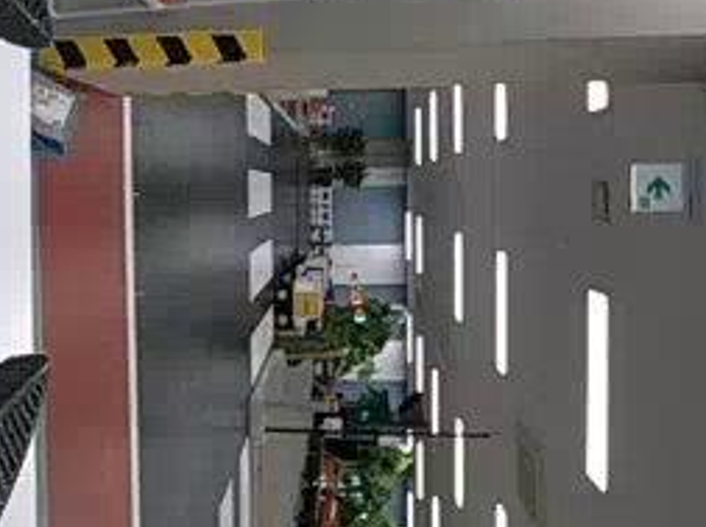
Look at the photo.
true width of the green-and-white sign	0.22 meters
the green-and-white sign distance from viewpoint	2.80 meters
